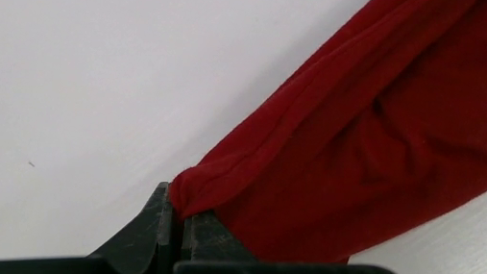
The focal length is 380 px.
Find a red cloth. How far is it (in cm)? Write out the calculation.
Pixel: (382, 135)
Edge pixels: (321, 47), (479, 193)
Apparent size = sqrt((479 - 321)^2 + (193 - 47)^2) = 215 px
Real size ≈ 11.4 cm
Distance = focal length * real size / apparent size = 380 * 11.4 / 215 = 20.1 cm
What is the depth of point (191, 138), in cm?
25.9
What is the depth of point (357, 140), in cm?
20.7
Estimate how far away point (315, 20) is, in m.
0.252
